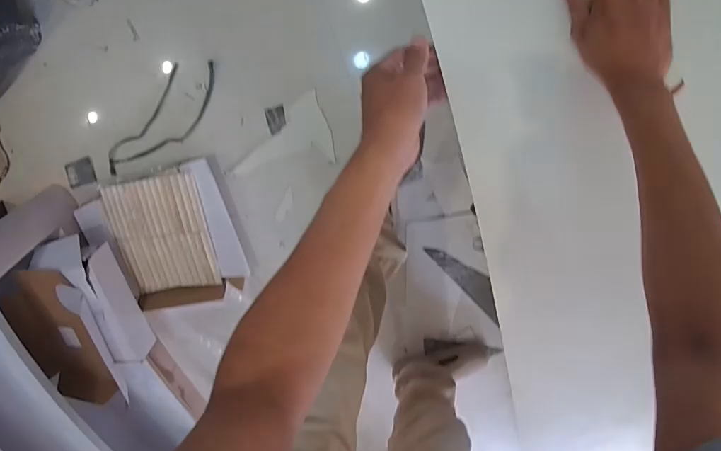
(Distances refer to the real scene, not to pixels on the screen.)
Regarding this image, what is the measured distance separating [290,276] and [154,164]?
2.598ft

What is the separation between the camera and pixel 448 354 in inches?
42.06

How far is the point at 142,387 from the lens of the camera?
1.132m

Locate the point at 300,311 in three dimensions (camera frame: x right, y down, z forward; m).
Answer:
(-0.044, 0.061, 0.311)

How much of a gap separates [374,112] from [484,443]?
4.070 ft

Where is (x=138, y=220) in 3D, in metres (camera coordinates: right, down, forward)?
(-0.563, -0.024, 0.997)

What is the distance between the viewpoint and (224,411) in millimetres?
275

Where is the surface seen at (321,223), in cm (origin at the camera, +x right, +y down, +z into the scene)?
(-3.0, -0.2, 33.7)

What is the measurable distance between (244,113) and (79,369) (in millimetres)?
834

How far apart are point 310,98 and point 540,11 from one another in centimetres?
61.7

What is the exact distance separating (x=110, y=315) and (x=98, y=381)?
24.3cm

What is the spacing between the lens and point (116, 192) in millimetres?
979

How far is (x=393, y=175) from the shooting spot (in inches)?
13.96

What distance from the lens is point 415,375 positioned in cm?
98.5

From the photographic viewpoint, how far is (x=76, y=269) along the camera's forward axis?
2.906ft

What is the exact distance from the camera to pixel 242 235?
99.8 cm

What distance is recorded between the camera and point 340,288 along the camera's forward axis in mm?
331

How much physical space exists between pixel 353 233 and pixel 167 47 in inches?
31.02
